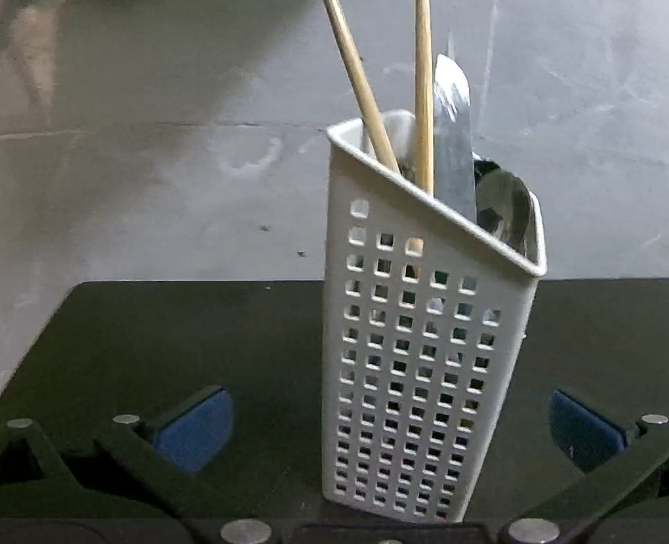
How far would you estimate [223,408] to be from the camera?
0.431 feet

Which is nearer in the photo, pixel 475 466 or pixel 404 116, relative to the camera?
pixel 475 466

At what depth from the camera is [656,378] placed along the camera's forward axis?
0.323 meters

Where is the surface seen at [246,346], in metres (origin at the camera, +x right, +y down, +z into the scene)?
(-0.064, 0.054, 0.350)

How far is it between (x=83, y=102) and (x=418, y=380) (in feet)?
1.216

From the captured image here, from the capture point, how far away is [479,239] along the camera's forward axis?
150 mm

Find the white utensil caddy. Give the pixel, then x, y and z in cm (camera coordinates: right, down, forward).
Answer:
(425, 346), at (3.3, 2.8, 17.9)

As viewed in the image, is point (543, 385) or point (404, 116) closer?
point (404, 116)

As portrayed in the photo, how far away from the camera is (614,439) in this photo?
0.090 m

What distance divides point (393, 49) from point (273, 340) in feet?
0.852

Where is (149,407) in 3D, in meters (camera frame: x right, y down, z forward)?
(-0.115, 0.082, 0.280)

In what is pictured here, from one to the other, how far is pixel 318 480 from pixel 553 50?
41.6 cm

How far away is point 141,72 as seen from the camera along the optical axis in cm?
37.2

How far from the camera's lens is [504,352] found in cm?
16.5

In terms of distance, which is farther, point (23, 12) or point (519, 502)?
point (23, 12)

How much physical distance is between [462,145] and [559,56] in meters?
0.284

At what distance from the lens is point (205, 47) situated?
37.0cm

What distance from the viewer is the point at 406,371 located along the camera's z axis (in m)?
0.184
